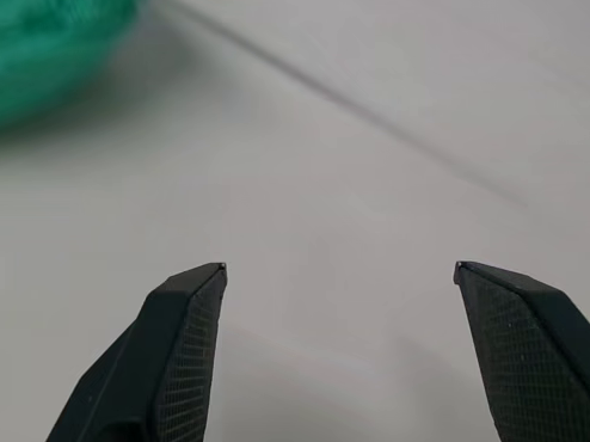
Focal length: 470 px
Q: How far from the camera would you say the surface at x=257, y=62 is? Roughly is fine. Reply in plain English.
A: Roughly 205 mm from the viewpoint.
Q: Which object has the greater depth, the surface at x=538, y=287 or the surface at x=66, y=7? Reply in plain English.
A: That's the surface at x=66, y=7.
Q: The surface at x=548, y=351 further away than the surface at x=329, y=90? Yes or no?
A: no
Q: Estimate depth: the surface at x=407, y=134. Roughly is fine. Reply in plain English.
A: Somewhere near 200 mm.
